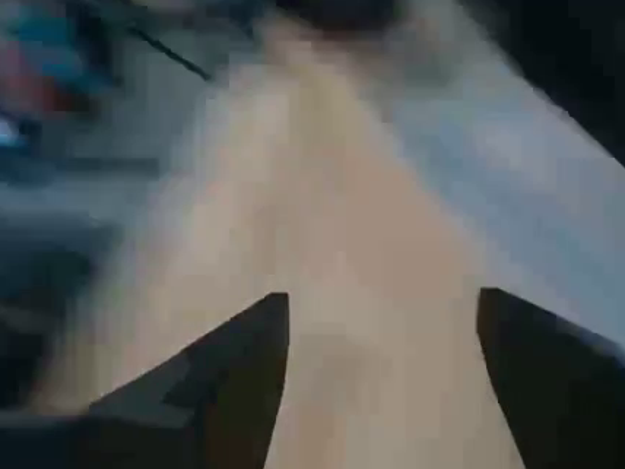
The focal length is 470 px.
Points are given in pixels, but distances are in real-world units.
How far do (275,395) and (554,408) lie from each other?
49mm

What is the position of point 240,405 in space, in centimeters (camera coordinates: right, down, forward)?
(-1.1, 2.5, 7.1)

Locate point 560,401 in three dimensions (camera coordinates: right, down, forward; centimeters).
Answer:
(3.9, 2.7, 7.2)

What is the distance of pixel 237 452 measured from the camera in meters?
0.07

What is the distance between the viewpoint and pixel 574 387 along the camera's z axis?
0.07 meters

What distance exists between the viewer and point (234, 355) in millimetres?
72

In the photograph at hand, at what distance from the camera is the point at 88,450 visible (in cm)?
3.6

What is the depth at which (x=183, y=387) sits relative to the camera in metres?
0.06

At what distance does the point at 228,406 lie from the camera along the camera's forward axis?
0.217 ft

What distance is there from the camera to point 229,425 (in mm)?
67

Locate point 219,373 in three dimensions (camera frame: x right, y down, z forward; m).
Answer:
(-0.013, 0.019, 0.067)

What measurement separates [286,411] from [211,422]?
15.6 centimetres

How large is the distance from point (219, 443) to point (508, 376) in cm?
5.7

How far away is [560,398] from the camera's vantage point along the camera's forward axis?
0.237ft

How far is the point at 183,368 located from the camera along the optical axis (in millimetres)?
69
